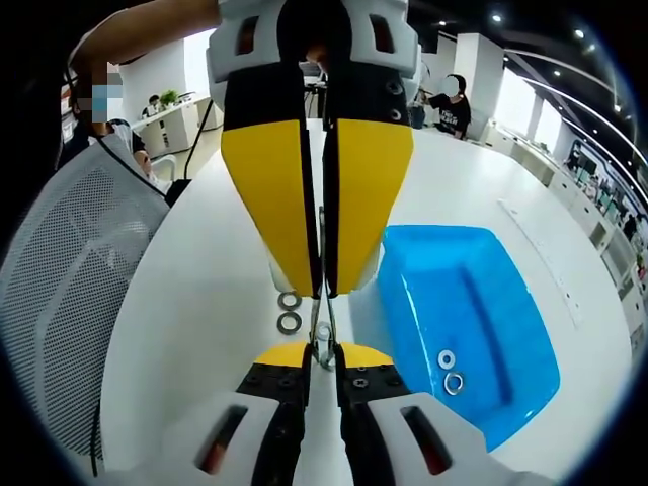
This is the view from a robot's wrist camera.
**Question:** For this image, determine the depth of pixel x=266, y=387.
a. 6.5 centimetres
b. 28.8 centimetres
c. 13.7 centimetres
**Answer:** a

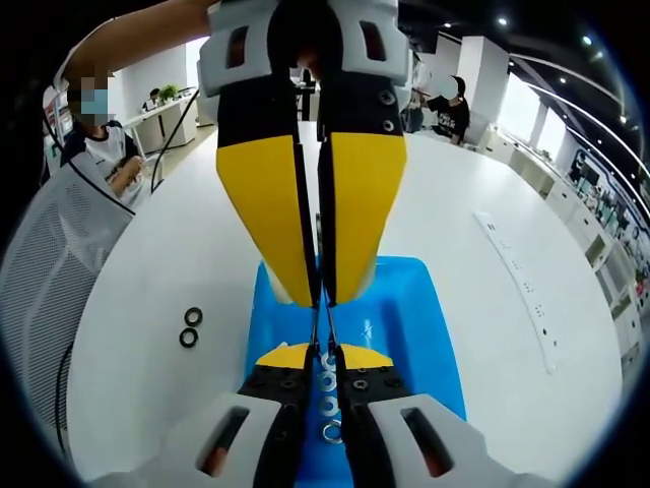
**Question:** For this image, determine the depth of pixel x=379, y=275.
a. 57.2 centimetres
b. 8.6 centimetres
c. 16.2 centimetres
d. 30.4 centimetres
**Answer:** c

